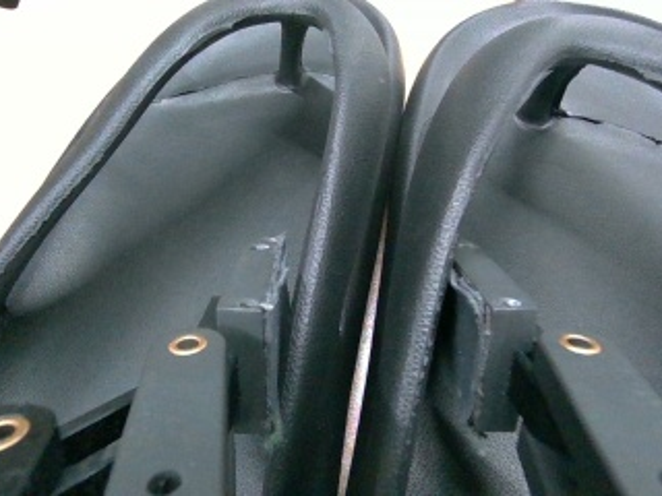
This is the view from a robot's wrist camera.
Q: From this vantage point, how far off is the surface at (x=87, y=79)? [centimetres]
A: The camera is 20.7 cm from the surface at (x=87, y=79).
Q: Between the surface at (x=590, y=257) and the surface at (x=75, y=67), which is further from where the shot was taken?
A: The surface at (x=75, y=67) is farther.
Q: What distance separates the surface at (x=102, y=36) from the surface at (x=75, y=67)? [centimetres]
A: roughly 2.5 cm
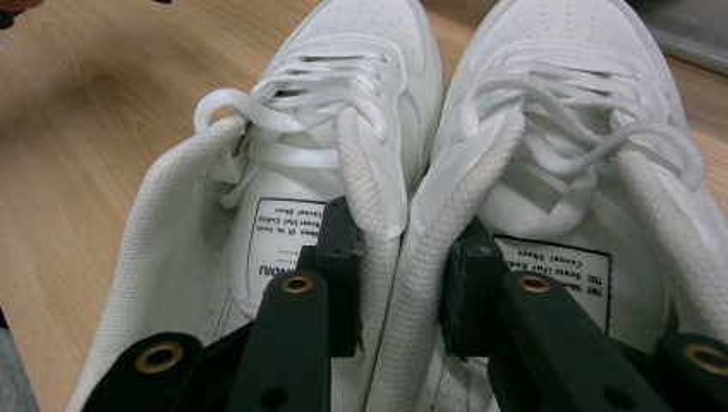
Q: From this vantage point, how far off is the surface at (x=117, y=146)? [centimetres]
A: The camera is 26.4 cm from the surface at (x=117, y=146).
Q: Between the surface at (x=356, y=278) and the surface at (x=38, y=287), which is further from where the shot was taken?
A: The surface at (x=38, y=287) is farther.
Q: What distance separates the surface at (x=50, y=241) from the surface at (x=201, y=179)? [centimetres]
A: roughly 19.4 cm
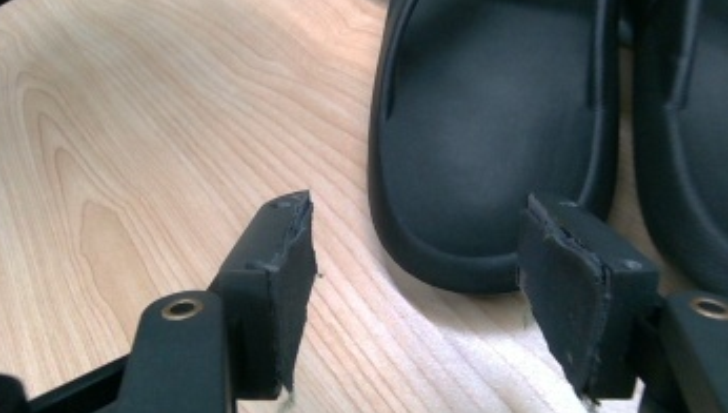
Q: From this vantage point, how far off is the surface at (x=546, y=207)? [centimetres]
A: The camera is 9.1 cm from the surface at (x=546, y=207).
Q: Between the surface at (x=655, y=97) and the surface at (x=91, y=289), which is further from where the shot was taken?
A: The surface at (x=91, y=289) is farther.
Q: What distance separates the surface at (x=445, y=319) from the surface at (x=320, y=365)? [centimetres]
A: roughly 4.7 cm
